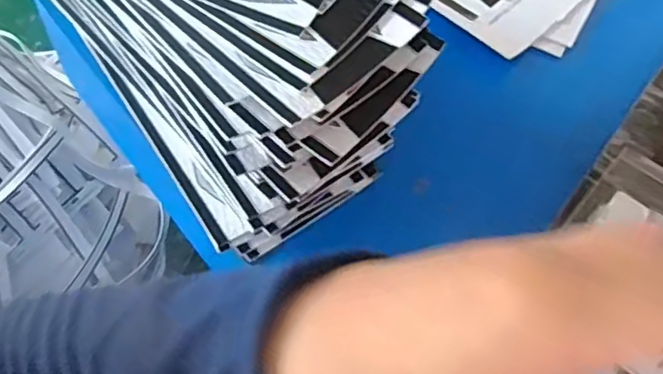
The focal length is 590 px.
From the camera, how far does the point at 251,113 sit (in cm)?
26.9

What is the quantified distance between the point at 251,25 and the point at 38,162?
17.72 inches

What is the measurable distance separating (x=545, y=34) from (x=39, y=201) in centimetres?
52.6

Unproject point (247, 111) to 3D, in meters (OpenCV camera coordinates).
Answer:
(-0.040, -0.035, 0.269)

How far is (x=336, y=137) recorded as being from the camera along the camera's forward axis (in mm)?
285

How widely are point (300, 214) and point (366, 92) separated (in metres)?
0.08

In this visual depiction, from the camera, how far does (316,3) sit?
0.960 feet

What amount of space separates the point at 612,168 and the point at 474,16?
151 mm

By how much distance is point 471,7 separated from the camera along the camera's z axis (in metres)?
0.43

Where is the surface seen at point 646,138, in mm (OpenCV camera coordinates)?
(172, -30, 359)

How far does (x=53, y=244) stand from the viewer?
2.095ft

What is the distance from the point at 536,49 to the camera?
1.359 ft

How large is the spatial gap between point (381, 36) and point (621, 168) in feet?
0.46

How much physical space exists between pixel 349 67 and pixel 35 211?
0.49m

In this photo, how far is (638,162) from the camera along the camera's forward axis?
0.33 meters

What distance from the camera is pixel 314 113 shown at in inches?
10.35

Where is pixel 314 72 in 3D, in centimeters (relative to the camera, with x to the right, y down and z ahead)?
(-0.9, -5.3, 27.1)

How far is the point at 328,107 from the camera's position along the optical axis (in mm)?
268
